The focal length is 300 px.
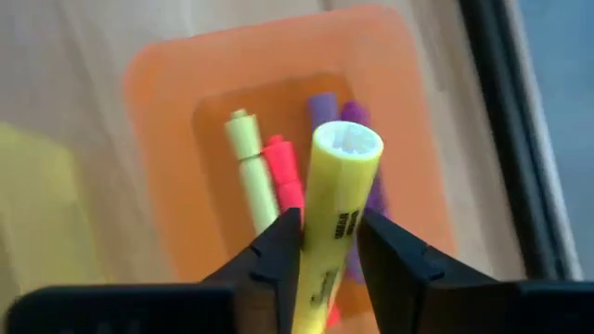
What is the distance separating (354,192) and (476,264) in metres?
0.182

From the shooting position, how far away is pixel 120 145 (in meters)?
0.180

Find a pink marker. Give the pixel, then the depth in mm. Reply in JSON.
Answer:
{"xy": [286, 176], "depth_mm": 170}

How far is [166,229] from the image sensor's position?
0.185 m

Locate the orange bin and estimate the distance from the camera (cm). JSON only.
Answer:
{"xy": [159, 93], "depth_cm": 18.2}

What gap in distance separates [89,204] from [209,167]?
0.239 ft

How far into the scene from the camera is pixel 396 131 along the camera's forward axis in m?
0.199

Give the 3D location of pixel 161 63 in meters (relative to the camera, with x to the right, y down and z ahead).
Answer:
(-0.085, -0.064, 0.182)

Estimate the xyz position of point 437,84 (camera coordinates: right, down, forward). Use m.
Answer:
(0.092, -0.056, 0.202)

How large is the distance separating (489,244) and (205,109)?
0.212 metres

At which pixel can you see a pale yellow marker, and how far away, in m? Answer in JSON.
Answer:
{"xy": [251, 167], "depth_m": 0.170}

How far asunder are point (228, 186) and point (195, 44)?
90 millimetres

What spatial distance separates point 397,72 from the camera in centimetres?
19.9

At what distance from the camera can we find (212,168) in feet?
0.612

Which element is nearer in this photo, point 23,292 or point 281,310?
point 281,310

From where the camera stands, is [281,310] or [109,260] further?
[109,260]

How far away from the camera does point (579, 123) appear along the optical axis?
206 millimetres

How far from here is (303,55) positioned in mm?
192

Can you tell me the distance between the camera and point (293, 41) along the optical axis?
191 millimetres

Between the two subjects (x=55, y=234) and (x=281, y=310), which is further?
(x=55, y=234)
